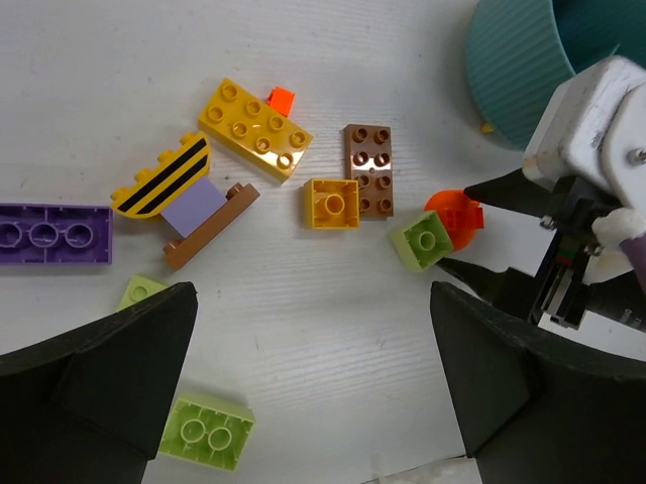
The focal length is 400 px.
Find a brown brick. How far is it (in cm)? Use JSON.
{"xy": [368, 169], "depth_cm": 27.2}
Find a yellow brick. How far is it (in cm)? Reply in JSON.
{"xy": [254, 127], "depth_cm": 23.8}
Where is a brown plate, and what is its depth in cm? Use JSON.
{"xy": [210, 230], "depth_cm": 21.7}
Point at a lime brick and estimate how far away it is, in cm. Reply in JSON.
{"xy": [207, 435], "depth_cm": 22.6}
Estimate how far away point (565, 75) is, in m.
0.22
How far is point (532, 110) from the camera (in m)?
0.26
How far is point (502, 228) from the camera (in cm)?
31.7
